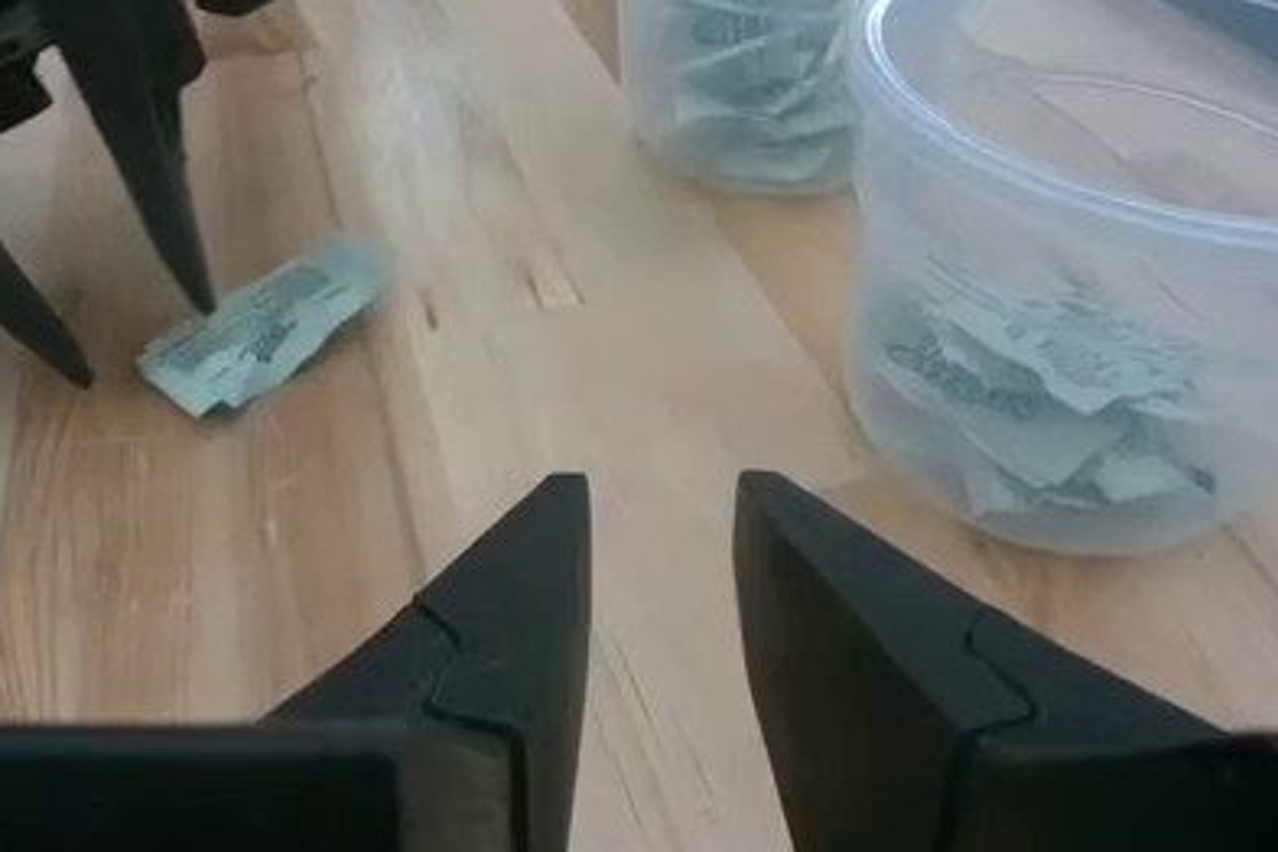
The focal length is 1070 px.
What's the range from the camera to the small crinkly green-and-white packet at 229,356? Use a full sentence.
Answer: The small crinkly green-and-white packet at 229,356 lies at roughly 24 centimetres from the camera.
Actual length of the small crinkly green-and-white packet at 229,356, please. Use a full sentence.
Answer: The actual length of the small crinkly green-and-white packet at 229,356 is close to 6 centimetres.
